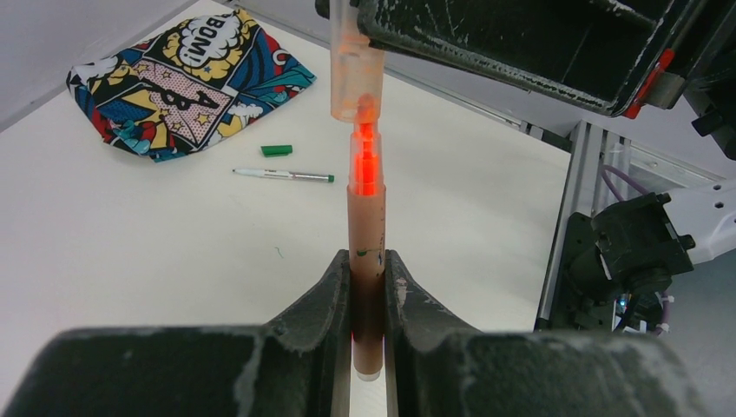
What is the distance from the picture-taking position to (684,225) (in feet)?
1.119

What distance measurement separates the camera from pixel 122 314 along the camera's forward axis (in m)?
0.382

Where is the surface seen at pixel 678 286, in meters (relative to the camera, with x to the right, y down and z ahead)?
(0.407, 0.103, 0.496)

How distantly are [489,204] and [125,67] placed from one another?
52.6 centimetres

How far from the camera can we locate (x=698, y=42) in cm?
10.1

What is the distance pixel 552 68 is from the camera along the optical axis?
0.097 metres

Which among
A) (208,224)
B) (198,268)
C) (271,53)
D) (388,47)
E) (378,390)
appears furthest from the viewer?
(271,53)

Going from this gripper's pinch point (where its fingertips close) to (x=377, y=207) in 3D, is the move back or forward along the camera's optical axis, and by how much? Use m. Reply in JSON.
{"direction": "back", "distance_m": 0.045}

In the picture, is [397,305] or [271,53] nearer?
[397,305]

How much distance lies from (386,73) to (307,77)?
15.6 centimetres

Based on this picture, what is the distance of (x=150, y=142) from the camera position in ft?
1.476

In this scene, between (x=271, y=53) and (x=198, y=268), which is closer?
(x=198, y=268)

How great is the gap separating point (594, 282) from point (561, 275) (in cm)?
4.1

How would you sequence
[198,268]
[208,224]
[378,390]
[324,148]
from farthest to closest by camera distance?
[324,148] > [208,224] > [198,268] > [378,390]

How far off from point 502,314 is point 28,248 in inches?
21.01

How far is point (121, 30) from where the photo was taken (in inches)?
23.49

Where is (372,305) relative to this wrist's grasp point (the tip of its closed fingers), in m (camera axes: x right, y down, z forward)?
(0.002, 0.011, -0.032)

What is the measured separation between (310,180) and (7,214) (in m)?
0.341

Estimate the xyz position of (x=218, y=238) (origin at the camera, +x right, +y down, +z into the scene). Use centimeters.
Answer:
(-18.3, 3.4, 43.9)

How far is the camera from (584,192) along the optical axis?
55.7 centimetres

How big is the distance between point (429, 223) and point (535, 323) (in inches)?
6.85

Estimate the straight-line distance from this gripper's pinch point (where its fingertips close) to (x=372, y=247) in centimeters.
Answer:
4.0

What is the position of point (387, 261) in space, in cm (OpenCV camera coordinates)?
(0.4, 1.7, 12.5)

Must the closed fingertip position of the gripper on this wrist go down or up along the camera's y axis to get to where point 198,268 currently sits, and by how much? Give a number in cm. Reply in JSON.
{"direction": "down", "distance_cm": 4.8}

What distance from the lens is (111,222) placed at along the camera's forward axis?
0.431 metres

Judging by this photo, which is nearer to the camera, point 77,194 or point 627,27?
point 627,27

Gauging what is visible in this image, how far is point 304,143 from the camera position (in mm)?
530
